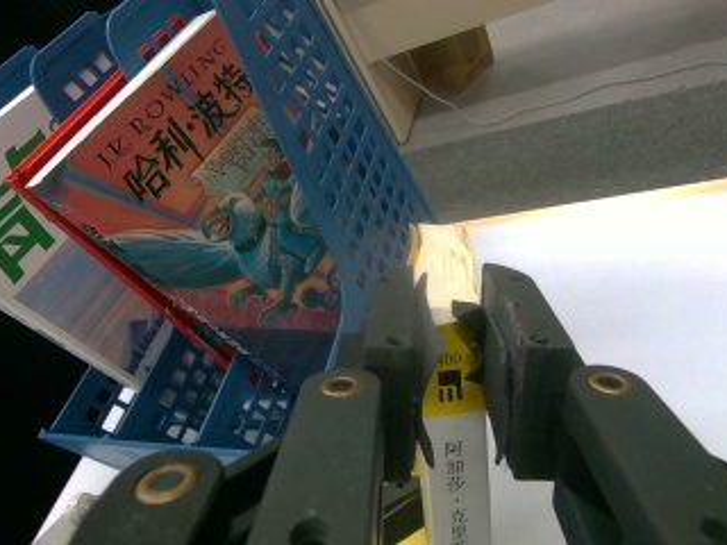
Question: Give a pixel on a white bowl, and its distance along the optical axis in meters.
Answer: white bowl not visible

Question: What's the range from the camera to point (144, 314)? I need it in meters. Round it.
Answer: approx. 0.39m

Question: In this image, is point (571, 114) over 3.2m away from the camera?
Answer: nope

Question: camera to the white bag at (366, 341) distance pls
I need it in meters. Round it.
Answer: no white bag in view

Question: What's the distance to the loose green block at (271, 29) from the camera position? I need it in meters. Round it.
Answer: not visible

